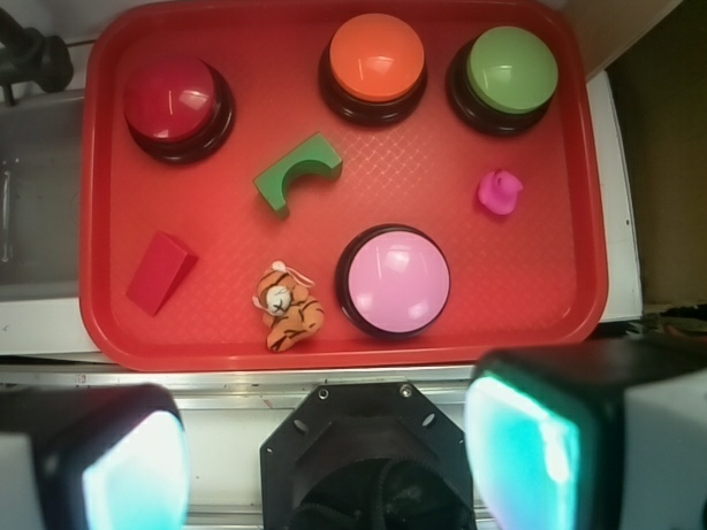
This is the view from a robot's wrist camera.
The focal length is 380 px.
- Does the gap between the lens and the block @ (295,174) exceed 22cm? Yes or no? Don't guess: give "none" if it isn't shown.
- yes
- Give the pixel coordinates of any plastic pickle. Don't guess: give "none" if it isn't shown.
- none
